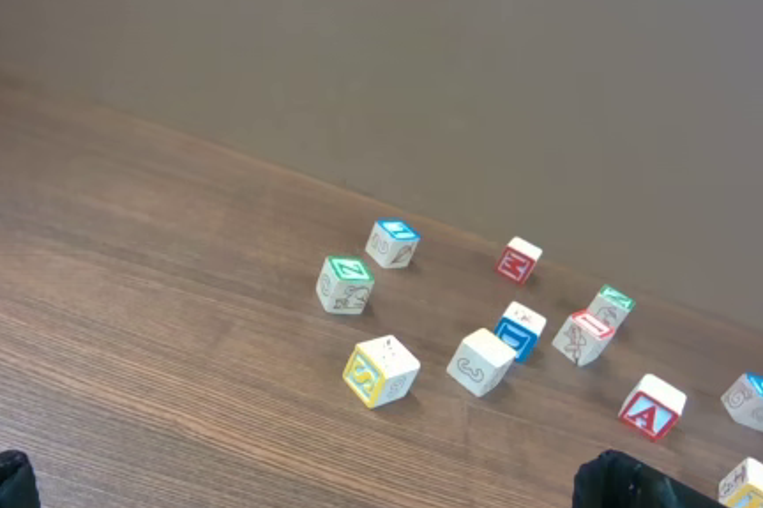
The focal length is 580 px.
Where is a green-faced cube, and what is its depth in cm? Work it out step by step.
Position in the image: (343, 288)
Endpoints: (345, 256), (345, 313)
Span in the image = 313 − 256 = 57 px
True span ≈ 4.1 cm
Depth = focal length × true span ÷ span in the image = 580 × 4.1 ÷ 57 = 41.7 cm
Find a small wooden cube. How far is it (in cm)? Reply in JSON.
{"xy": [760, 494], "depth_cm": 34.1}
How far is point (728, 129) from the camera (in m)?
0.521
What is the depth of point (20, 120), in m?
0.519
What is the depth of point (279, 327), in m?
0.384
